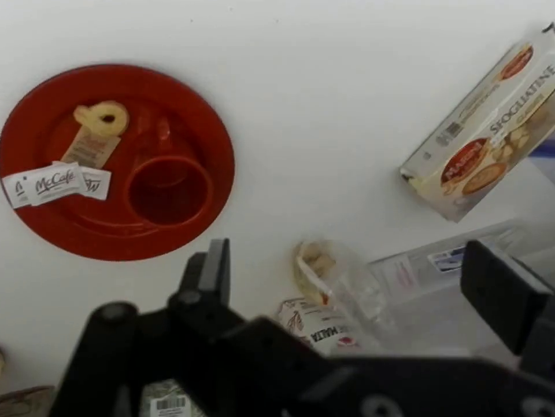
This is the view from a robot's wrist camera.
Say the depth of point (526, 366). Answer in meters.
0.087 m

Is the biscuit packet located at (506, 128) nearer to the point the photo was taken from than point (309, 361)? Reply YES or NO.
NO

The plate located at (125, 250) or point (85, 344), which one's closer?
Point (85, 344)

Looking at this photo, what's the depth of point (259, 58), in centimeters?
46.8 cm

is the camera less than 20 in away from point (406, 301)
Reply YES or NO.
NO

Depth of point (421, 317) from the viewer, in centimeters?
66.2 cm

